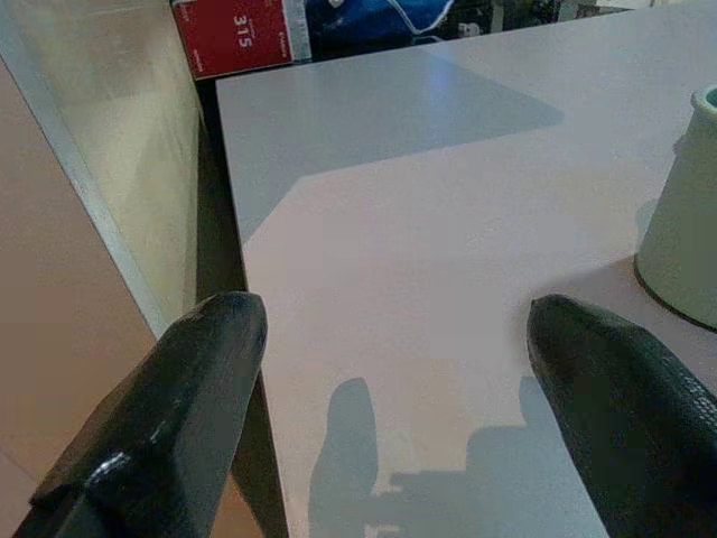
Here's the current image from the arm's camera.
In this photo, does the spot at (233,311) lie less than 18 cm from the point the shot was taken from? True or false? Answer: True
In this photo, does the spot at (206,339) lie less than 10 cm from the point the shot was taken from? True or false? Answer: True
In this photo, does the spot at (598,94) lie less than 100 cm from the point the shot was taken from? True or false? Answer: True
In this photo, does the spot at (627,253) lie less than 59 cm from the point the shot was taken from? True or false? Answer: True
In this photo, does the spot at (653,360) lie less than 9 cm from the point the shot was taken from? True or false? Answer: True
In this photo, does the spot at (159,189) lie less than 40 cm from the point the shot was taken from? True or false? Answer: True
